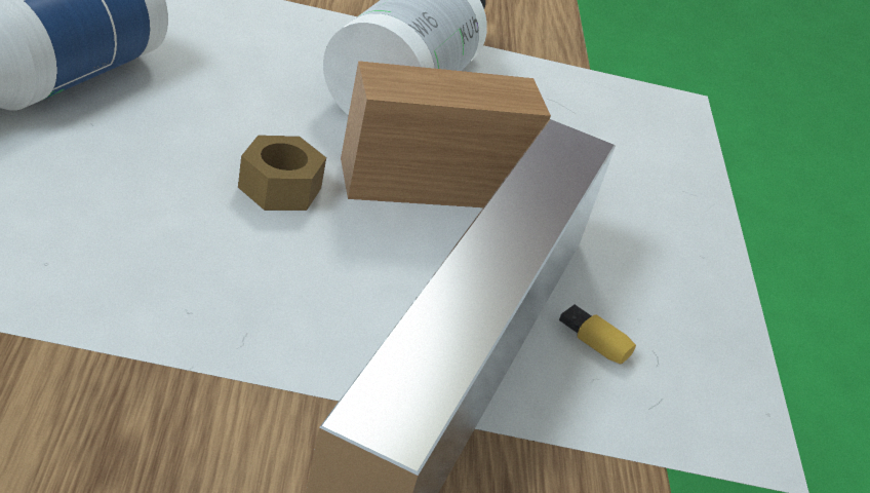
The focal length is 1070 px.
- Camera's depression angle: 37°
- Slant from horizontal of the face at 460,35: 60°
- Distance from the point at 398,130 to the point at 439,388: 0.200 meters
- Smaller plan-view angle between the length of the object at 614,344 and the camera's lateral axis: 41°
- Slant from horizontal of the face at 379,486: 90°
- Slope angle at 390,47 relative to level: 90°
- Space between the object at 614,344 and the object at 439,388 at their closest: 0.010 meters
